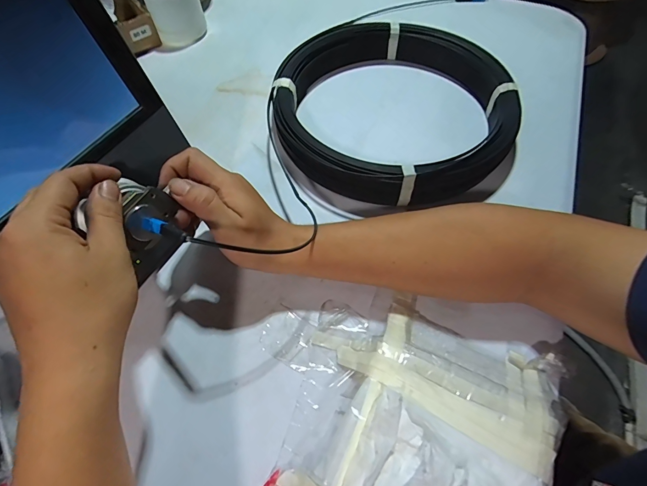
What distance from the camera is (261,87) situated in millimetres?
503

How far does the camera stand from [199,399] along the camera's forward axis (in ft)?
0.995

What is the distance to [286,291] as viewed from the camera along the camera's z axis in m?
0.351

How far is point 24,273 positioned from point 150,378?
0.157 meters

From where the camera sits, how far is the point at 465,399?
0.273 metres

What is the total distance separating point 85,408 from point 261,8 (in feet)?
2.117

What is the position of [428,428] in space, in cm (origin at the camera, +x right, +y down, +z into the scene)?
(7.4, 13.0, 25.5)

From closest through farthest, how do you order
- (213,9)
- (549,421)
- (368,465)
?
1. (368,465)
2. (549,421)
3. (213,9)

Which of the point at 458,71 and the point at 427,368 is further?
the point at 458,71

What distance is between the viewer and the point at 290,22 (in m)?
0.583

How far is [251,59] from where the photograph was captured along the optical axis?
21.12 inches

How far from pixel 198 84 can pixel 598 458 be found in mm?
670

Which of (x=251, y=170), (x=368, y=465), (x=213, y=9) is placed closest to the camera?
(x=368, y=465)

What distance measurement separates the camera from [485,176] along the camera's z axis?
397 mm

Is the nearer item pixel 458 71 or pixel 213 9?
pixel 458 71

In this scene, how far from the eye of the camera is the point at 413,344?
30.1cm

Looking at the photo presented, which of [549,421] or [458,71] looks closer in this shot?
[549,421]

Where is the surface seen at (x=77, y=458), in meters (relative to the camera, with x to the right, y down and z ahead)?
(-0.124, 0.108, 0.178)

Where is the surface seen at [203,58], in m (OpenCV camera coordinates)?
(-0.192, -0.294, 0.543)

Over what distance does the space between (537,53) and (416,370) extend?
23.54 inches

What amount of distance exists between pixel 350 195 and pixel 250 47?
13.20 inches

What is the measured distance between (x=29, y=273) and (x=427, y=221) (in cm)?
28.3

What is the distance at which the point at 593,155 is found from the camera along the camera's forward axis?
4.720 feet
